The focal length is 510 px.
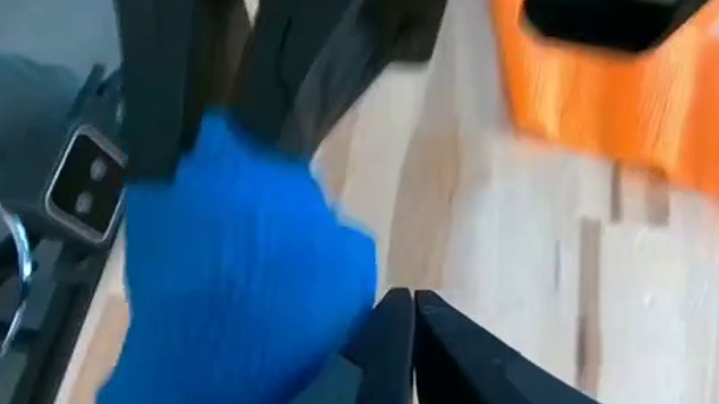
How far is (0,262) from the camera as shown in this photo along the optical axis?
95.4cm

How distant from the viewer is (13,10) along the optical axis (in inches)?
55.64

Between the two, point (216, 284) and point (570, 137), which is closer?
point (216, 284)

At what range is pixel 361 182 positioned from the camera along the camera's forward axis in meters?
0.27

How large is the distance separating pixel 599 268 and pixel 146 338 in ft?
0.71

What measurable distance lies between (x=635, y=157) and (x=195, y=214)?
9.53 inches

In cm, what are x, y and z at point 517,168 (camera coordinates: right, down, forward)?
(8.1, -1.7, 26.2)

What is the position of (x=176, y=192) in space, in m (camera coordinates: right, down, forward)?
(-0.028, -0.001, 0.078)

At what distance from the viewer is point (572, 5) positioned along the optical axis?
4.90 inches

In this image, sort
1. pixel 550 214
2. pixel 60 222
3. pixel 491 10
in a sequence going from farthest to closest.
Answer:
pixel 491 10, pixel 550 214, pixel 60 222

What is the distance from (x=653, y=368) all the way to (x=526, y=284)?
0.207ft

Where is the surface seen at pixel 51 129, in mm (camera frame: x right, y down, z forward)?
(-136, -32, 227)

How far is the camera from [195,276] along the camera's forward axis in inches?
2.88

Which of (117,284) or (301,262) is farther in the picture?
(117,284)

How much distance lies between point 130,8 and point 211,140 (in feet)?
0.08

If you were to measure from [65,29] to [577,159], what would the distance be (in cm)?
148.3

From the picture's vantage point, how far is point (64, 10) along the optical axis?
55.07 inches

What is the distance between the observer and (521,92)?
0.27 meters

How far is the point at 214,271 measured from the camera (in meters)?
0.07

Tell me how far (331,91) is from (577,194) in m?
0.20

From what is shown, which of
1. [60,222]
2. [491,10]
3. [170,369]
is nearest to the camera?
[170,369]

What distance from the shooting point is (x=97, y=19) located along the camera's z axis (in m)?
1.37

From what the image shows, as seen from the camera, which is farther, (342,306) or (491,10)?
(491,10)
